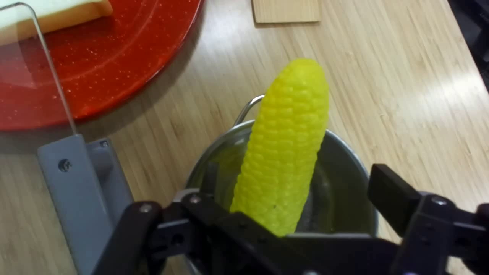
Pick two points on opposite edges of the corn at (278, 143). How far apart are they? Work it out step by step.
True size ≈ 3.5 cm
Edge pixels: (250, 135), (316, 154)
Apparent size = √((316 - 250)² + (154 - 135)²) = 69 px
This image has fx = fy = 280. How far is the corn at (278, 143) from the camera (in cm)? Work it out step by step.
Distance from the camera = focal length · true size / apparent size = 280 · 3.5 / 69 = 14.2 cm
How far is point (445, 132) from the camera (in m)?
0.24
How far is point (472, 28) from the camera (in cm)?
38.2
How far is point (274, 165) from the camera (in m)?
0.14
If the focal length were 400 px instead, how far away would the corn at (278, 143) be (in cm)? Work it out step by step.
Distance from the camera = focal length · true size / apparent size = 400 · 3.5 / 69 = 20.3 cm
